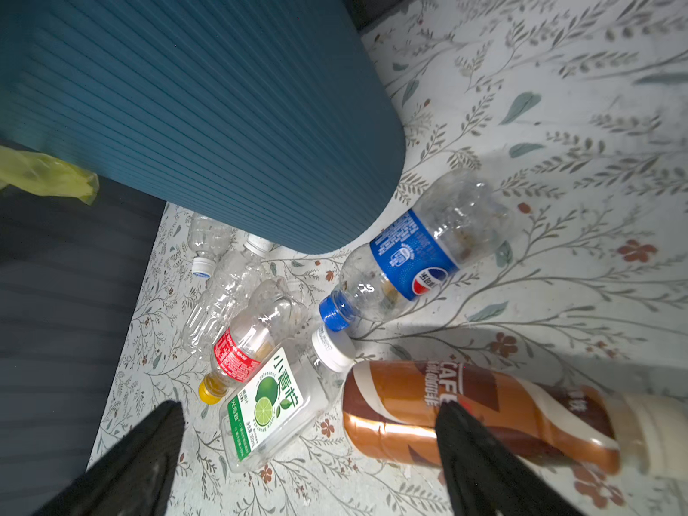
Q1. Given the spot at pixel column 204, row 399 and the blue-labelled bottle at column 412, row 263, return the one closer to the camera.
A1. blue-labelled bottle at column 412, row 263

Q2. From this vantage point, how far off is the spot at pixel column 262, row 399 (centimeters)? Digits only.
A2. 26.7

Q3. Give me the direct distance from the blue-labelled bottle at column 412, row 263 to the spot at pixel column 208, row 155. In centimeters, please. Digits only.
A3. 15.2

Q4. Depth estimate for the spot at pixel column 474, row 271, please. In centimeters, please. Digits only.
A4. 24.0

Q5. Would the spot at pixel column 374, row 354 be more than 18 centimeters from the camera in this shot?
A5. Yes

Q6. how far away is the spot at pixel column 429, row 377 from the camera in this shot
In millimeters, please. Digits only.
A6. 186

